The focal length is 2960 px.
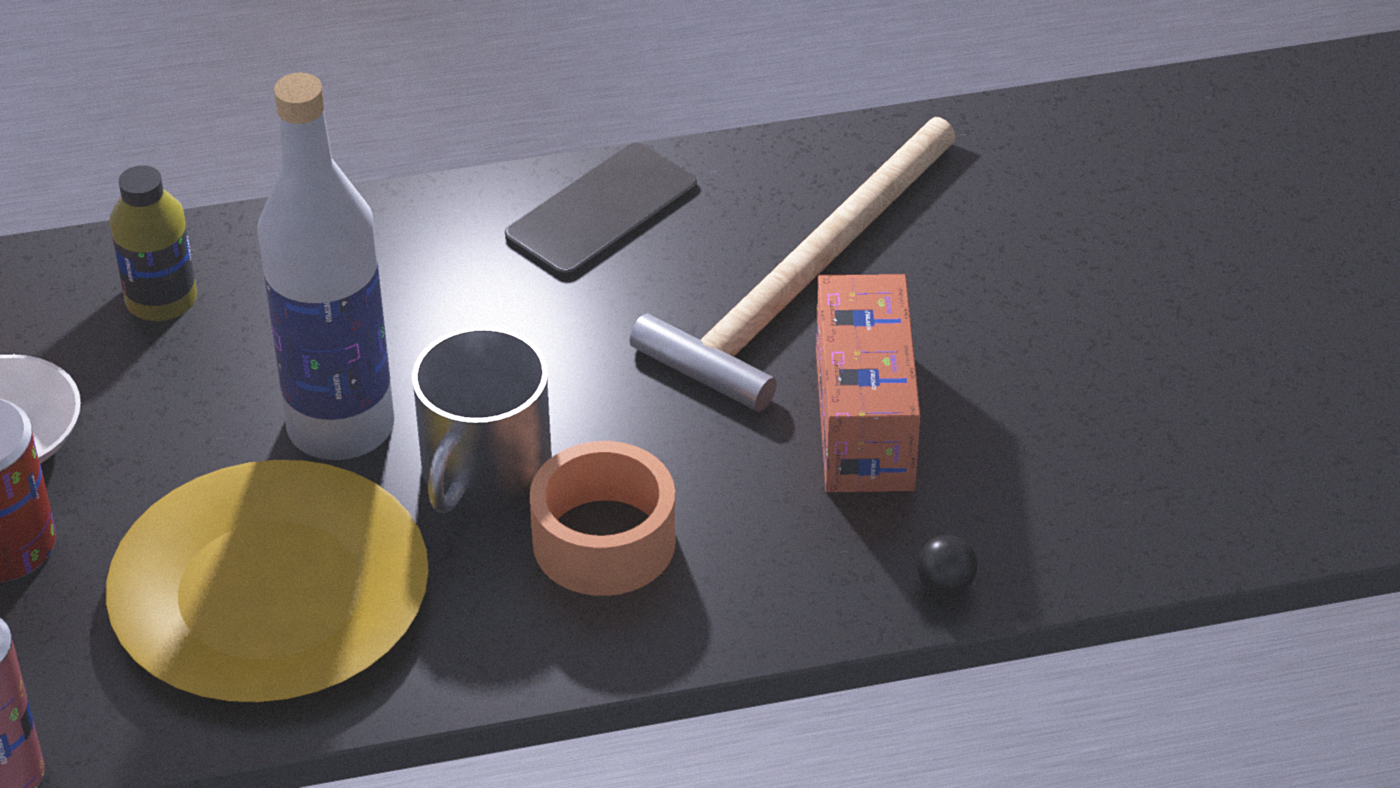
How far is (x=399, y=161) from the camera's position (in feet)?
11.664

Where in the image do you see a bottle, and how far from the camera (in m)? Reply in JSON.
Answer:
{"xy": [152, 247], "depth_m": 2.102}

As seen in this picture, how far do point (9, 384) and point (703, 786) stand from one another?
1.025m

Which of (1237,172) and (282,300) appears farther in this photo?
(1237,172)

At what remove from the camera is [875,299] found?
205.7 cm

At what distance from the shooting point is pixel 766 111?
3.619 metres

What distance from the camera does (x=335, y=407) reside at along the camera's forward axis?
2.017 metres

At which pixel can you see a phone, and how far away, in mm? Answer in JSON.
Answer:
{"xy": [600, 209], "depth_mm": 2224}

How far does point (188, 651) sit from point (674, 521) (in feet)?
1.082

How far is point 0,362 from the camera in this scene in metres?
2.082

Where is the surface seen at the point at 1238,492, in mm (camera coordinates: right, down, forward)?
(369, 68, 2030)

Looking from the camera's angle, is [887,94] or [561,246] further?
[887,94]

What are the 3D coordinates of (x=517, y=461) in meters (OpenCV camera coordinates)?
(-0.123, 0.045, 1.994)

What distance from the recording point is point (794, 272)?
2.151m

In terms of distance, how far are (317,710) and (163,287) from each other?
39.0 cm

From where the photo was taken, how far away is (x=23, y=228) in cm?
347.3

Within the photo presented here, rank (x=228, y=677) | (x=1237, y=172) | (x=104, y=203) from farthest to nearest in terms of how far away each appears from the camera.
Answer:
1. (x=104, y=203)
2. (x=1237, y=172)
3. (x=228, y=677)

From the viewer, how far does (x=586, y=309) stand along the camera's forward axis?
2.159 m

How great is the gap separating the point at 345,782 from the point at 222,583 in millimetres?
968
